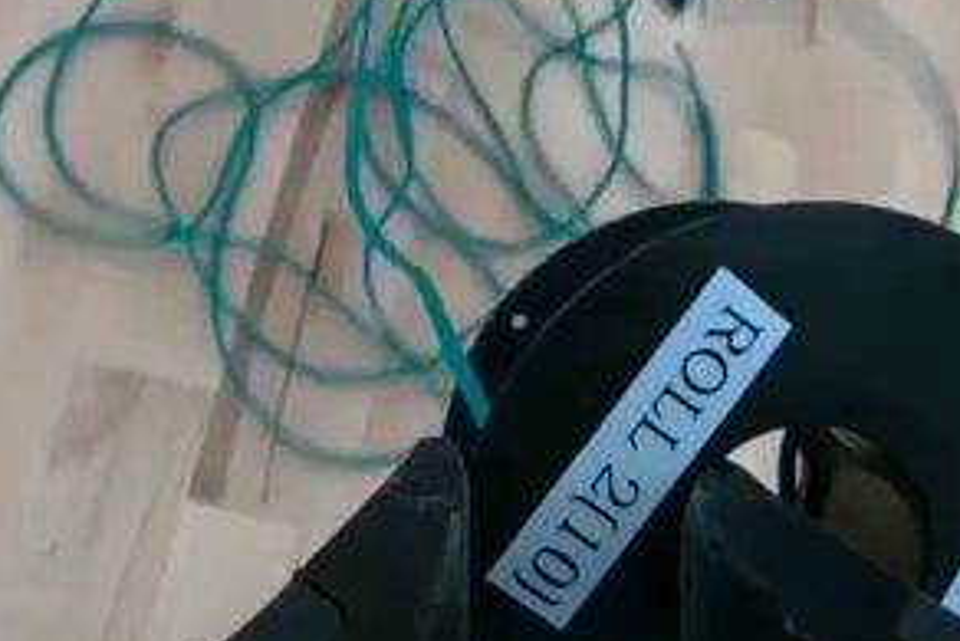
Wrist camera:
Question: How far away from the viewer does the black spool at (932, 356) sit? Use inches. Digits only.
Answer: 4.1

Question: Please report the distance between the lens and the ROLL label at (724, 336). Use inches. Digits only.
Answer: 4.0

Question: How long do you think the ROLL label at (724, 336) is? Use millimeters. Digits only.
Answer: 36

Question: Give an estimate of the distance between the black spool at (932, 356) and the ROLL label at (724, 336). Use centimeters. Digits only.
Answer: 2.1

